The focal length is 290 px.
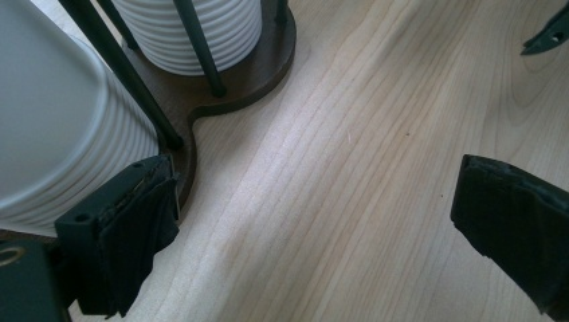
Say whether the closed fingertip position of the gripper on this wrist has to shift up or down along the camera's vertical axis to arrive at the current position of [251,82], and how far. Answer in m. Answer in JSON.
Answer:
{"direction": "up", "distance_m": 0.047}

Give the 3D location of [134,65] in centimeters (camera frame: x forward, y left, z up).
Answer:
(17.0, 8.8, 5.6)

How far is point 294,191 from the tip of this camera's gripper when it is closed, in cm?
4.4

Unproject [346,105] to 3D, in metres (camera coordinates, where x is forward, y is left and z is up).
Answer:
(0.173, -0.037, 0.033)

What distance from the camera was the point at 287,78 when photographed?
0.593ft

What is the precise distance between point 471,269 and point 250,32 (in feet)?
0.547

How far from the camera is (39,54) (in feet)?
0.264

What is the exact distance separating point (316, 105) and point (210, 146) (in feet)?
0.217

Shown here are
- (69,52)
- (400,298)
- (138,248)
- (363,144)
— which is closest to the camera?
(138,248)

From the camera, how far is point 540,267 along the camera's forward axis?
0.065 metres

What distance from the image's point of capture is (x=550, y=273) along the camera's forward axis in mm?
62

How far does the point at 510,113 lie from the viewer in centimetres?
17.2

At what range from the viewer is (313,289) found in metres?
0.135

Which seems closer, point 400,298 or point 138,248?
point 138,248

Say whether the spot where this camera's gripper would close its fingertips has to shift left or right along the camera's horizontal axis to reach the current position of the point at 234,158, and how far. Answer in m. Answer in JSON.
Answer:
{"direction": "left", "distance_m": 0.038}

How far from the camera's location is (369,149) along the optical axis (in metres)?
0.163

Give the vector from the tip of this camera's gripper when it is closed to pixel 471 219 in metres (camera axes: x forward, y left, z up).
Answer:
(-0.030, -0.043, -0.015)

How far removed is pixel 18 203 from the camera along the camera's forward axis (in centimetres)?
9.1

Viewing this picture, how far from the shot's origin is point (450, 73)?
7.22 inches

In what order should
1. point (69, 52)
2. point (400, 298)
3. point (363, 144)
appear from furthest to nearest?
point (363, 144) → point (400, 298) → point (69, 52)

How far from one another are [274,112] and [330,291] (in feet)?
0.330

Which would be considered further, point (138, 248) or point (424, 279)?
point (424, 279)

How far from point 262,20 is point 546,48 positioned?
14.4cm

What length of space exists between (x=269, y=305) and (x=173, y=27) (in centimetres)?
13.6

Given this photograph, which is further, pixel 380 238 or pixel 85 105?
pixel 380 238

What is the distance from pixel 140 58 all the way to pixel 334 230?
0.148m

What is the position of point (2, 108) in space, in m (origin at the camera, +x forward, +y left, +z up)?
(0.074, 0.072, 0.014)
